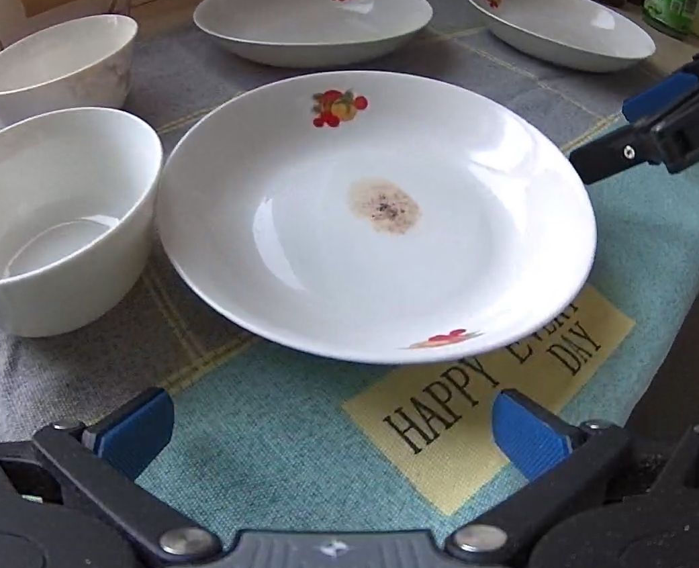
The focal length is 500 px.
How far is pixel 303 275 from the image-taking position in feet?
0.635

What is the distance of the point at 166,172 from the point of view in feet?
0.629

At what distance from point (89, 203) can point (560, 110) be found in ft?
0.962

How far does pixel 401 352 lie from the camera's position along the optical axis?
146 millimetres

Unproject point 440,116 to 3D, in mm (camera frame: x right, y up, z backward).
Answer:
(48, 87, -247)

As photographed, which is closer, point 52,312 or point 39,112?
point 52,312

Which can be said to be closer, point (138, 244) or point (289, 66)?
point (138, 244)

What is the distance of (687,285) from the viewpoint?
0.672 feet

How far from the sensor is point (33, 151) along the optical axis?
0.188 m

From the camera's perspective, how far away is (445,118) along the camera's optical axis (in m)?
0.246

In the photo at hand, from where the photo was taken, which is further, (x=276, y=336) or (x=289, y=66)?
(x=289, y=66)

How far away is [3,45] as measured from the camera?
1.182 ft

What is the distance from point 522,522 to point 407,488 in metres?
0.087

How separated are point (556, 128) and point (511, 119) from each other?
0.258 feet

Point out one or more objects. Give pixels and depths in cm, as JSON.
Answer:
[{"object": "stained plate", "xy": [377, 217], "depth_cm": 21.8}, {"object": "cloth", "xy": [231, 468], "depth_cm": 14.7}, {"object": "plain white bowl", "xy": [37, 221], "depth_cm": 19.6}]

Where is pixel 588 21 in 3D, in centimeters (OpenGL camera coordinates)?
(23.8, 25.6, -40.1)

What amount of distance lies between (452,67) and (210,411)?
0.293 meters

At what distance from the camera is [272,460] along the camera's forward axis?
0.150 m
